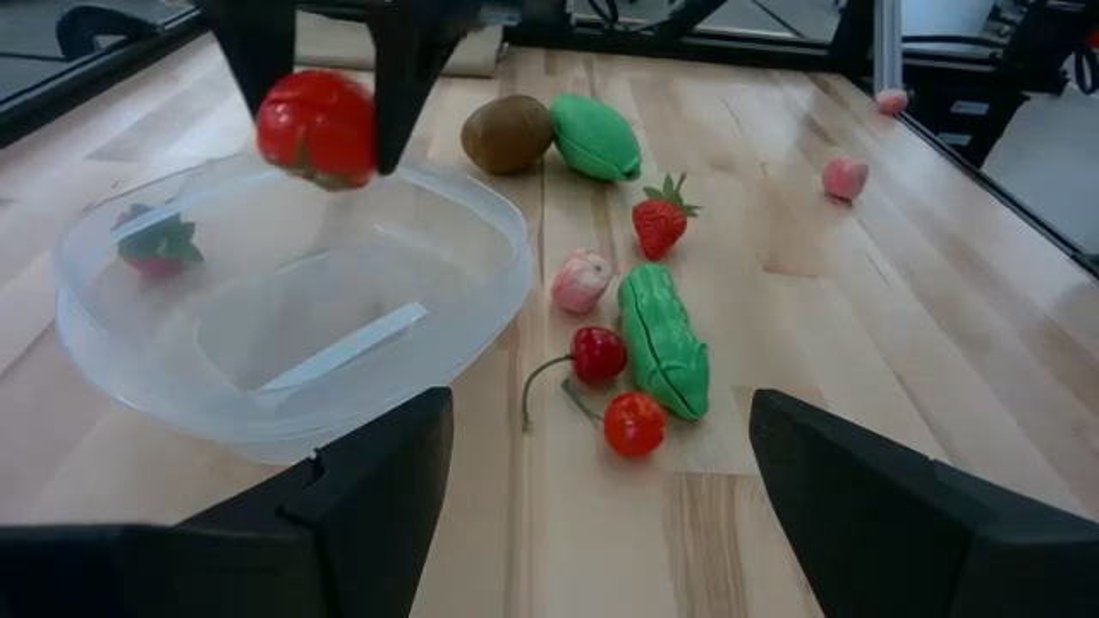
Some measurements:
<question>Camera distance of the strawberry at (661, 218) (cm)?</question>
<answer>30.5 cm</answer>
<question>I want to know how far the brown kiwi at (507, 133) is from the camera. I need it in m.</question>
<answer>0.357 m</answer>
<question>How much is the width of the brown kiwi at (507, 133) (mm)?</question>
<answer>61 mm</answer>
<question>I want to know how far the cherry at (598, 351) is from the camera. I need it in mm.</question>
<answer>236 mm</answer>
